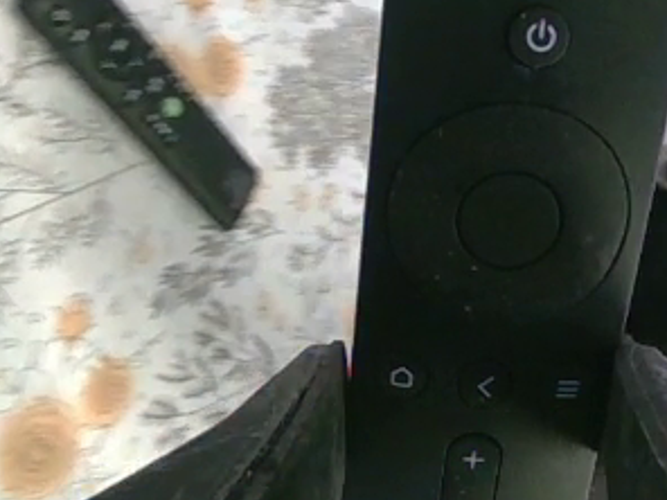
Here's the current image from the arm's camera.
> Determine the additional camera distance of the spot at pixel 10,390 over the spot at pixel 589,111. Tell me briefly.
281 mm behind.
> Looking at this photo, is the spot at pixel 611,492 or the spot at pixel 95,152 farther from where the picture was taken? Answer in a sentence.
The spot at pixel 95,152 is farther.
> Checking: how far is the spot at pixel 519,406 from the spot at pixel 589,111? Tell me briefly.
Best guess: 44 mm.
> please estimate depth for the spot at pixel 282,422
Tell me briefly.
Looks like 109 mm.
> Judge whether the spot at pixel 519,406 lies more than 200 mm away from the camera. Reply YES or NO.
NO
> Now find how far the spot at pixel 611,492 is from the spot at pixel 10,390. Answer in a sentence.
That's roughly 326 mm.
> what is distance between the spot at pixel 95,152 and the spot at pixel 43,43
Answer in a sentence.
It comes to 50 mm.
